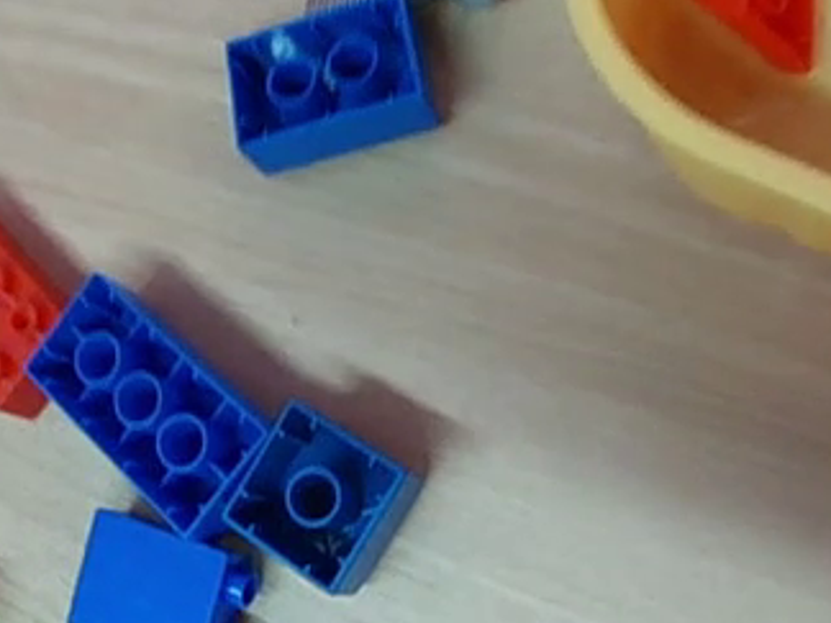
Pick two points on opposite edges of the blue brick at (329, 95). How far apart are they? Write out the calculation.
Real size ~ 3.6 cm
Edges: (307, 16), (345, 152)
Apparent size = sqrt((345 - 307)**2 + (152 - 16)**2) = 141 px
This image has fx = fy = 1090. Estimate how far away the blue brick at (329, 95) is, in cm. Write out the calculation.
Distance = focal length * real size / apparent size = 1090 * 3.6 / 141 = 27.8 cm
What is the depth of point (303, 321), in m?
0.27
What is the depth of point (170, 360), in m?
0.26
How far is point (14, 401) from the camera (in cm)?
26.8
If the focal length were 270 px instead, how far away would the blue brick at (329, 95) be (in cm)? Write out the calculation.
Distance = focal length * real size / apparent size = 270 * 3.6 / 141 = 6.9 cm
